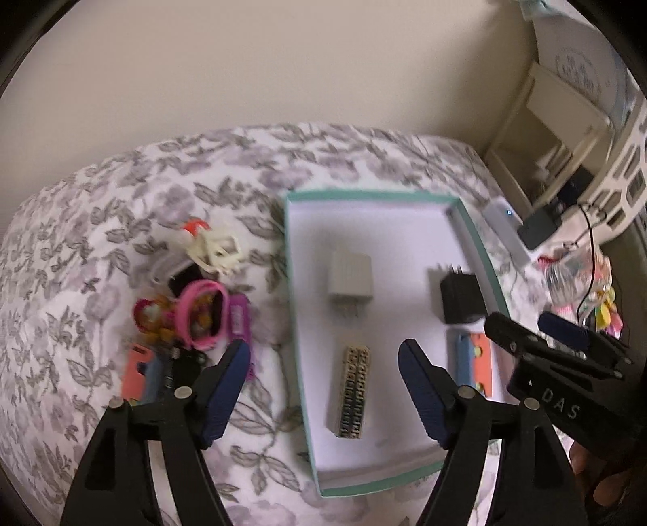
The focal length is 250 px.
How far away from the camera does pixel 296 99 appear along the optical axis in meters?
0.35

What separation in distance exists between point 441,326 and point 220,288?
0.22m

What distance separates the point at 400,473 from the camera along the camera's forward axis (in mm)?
160

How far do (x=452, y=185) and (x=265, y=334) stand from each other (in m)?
0.35

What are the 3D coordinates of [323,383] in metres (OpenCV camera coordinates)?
(0.001, 0.092, 0.202)

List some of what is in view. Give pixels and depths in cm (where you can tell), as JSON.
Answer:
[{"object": "flowered cover", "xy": [121, 202], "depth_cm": 27.5}, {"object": "pink ring", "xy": [202, 316]}, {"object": "tray", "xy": [366, 194], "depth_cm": 27.6}, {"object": "cream clip", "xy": [214, 247], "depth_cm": 21.2}, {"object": "small gold-patterned block", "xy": [353, 391], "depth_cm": 18.7}]

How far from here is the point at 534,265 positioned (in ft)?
0.97

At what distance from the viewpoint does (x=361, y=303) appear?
0.23 m

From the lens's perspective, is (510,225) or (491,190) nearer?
(510,225)

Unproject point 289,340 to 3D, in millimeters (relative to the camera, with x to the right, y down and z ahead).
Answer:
(-30, 57, 220)

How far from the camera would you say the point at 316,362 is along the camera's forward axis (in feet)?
0.69

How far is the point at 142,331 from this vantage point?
0.18 m

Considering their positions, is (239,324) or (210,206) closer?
(239,324)

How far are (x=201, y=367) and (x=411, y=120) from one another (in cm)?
53.3

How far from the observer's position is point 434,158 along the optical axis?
0.37 meters

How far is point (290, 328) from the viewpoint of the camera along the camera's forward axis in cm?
22.5

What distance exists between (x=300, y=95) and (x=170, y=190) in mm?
267

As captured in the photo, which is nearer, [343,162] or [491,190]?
[343,162]
